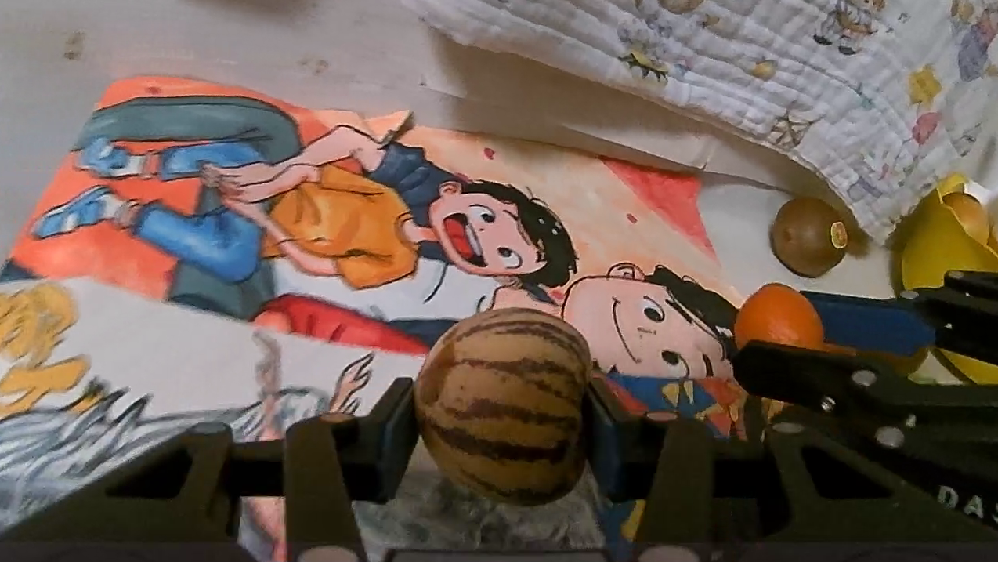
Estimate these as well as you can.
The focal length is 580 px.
Say right or left: which way should the small orange at [777, 315] move to be centred horizontally in this photo?
left
The small orange at [777, 315] doesn't move. Which way, right or left, does the yellow bowl at [938, 244] need to travel in the image to reach it?
left
Horizontal position check: is the yellow bowl at [938, 244] right or left of the striped melon in the image?
right
Against the small orange at [777, 315], is the yellow bowl at [938, 244] farther from or nearer to the camera? Reply farther or closer.
farther
Relative to the photo, should the striped melon be pushed down or up so it arrives at the yellow bowl at [938, 244]?
up
Imagine the robot picked up the striped melon and placed it at the yellow bowl at [938, 244]. Would it have moved the object closer to the camera or farther from the camera?
farther
